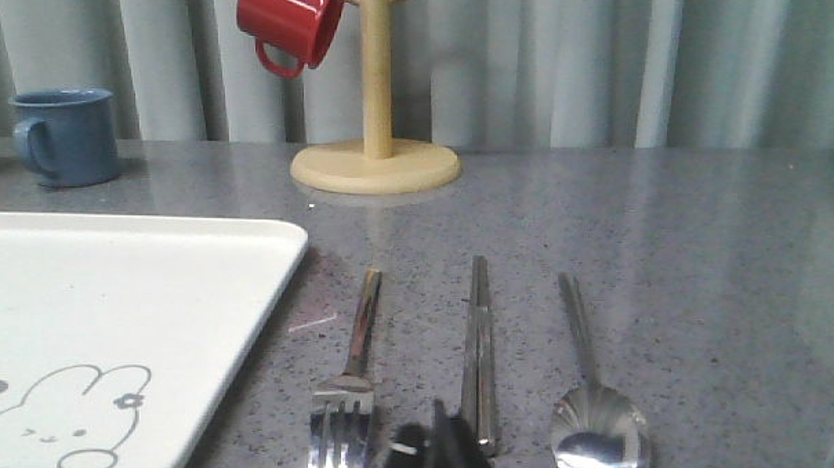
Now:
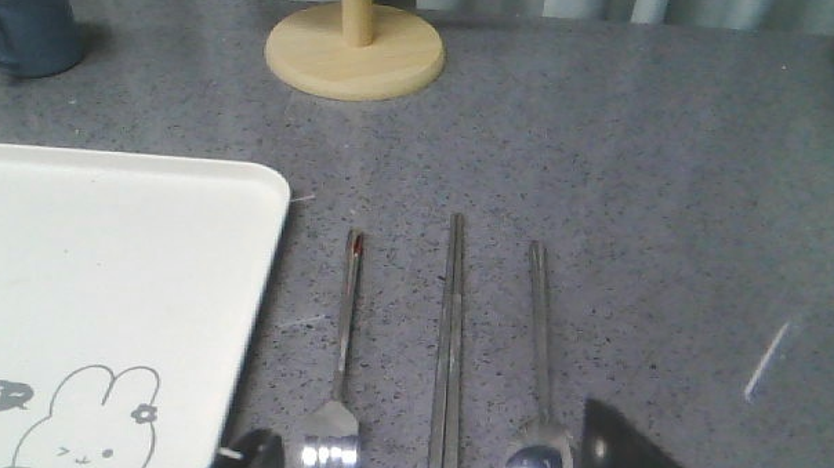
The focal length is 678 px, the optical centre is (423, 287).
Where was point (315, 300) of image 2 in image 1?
[329, 317]
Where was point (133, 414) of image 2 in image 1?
[116, 402]
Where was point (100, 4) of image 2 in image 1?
[140, 149]
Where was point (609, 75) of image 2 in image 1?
[620, 175]
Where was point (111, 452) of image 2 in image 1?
[83, 432]
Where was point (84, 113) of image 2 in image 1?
[113, 206]
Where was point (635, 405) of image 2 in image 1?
[701, 390]
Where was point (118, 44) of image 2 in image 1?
[152, 168]
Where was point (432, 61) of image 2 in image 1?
[449, 165]
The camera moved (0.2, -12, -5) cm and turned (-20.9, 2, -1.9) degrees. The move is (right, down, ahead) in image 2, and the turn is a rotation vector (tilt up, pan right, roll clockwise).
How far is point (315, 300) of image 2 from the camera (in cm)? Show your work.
In image 1: (329, 317)
Lens distortion: small
Corrected for the turn = (329, 317) rotated by (20.9, -2, 1.9) degrees = (302, 57)
Shift in y = 57 - 300 = -243 px
Pixels from centre = 57 - 287 = -230 px
Depth = (focal length · move down - pixels from centre · move ahead) / shift = (678 · (-12) - (-230) · (-5)) / (-243) = (-8136 - 1150) / (-243) = -9286 / (-243) = 38.2 cm
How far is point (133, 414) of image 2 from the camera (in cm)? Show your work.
In image 1: (116, 402)
Lens distortion: small
Corrected for the turn = (116, 402) rotated by (20.9, -2, 1.9) degrees = (85, 141)
Shift in y = 141 - 414 = -273 px
Pixels from centre = 141 - 287 = -146 px
Depth = (focal length · move down - pixels from centre · move ahead) / shift = (678 · (-12) - (-146) · (-5)) / (-273) = (-8136 - 730) / (-273) = -8866 / (-273) = 32.5 cm
